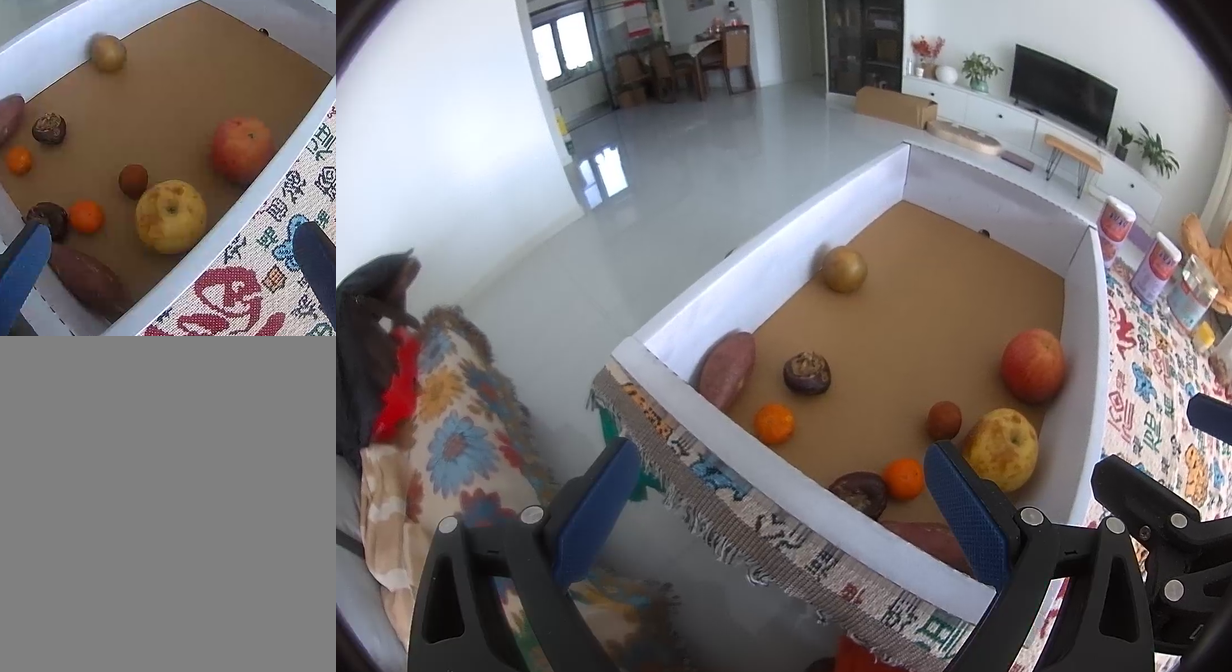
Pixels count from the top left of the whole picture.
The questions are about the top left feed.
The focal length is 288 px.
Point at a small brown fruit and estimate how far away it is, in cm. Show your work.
Location: (133, 179)
Edges: (123, 193), (144, 167)
Size in pixels = sqrt((144 - 123)**2 + (193 - 167)**2) = 33 px
Real size ~ 3.2 cm
Distance from the camera = focal length * real size / size in pixels = 288 * 3.2 / 33 = 27.9 cm
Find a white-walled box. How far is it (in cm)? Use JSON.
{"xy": [264, 180], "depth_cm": 19.4}
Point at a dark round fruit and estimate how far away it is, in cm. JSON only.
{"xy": [49, 217], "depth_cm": 24.7}
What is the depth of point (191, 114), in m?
0.342
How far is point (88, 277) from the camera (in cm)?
21.0
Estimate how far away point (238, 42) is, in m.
0.416
